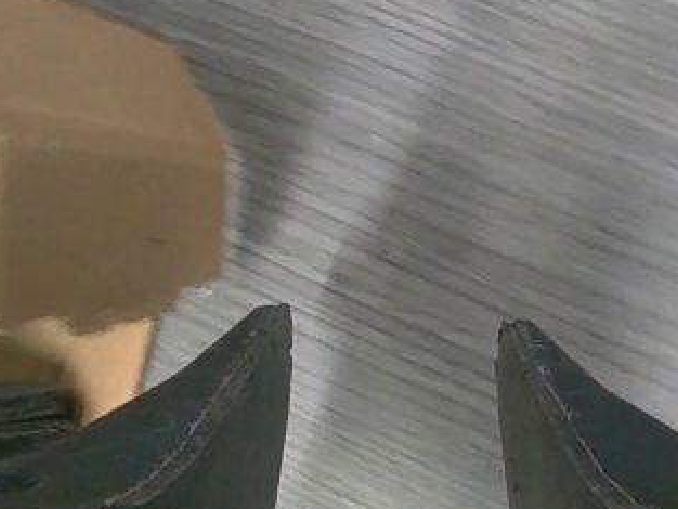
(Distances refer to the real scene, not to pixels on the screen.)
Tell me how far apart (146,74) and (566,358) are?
88mm

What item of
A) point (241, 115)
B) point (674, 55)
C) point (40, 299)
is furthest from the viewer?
point (241, 115)

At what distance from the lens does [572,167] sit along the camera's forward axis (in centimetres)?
15.9

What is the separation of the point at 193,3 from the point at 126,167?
0.061 meters

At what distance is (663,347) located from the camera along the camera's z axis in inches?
6.19

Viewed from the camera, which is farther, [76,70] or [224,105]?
[224,105]

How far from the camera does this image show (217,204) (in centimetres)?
16.1

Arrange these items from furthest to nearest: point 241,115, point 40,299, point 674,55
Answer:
point 241,115
point 674,55
point 40,299

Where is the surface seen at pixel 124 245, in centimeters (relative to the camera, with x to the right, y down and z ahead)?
(-3.4, -0.1, 13.8)

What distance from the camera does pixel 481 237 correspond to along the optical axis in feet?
0.542

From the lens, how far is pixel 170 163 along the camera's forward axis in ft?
0.465

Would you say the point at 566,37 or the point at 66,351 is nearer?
the point at 566,37

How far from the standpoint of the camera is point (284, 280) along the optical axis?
7.00 inches

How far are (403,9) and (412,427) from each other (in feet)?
0.275

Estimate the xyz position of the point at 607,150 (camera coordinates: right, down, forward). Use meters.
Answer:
(0.051, -0.020, 0.157)

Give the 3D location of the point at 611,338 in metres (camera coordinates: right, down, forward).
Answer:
(0.052, 0.016, 0.160)

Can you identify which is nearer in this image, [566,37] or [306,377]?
[566,37]

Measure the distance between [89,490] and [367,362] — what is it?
10.4 centimetres

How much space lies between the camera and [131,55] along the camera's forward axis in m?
0.154

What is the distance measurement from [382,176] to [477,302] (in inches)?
1.24

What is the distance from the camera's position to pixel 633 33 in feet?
0.504

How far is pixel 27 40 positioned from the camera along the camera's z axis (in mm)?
126
